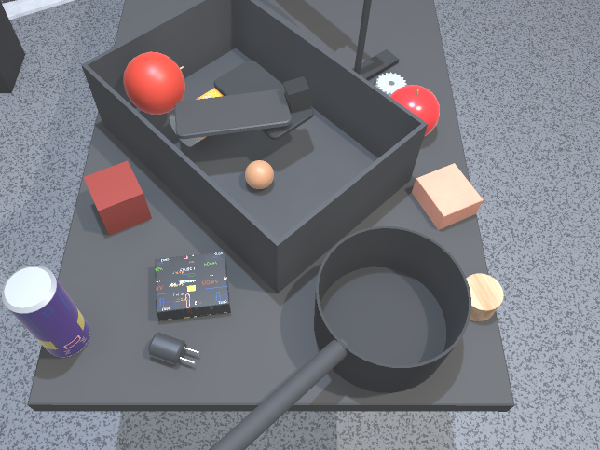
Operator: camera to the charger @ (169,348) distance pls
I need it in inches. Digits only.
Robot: 26.6
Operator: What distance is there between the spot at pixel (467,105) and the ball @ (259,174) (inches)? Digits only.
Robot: 50.7
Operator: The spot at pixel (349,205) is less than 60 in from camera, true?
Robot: yes
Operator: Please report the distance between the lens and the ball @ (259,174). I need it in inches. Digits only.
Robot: 31.2
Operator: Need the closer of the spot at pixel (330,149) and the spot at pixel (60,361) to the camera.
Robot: spot at pixel (60,361)
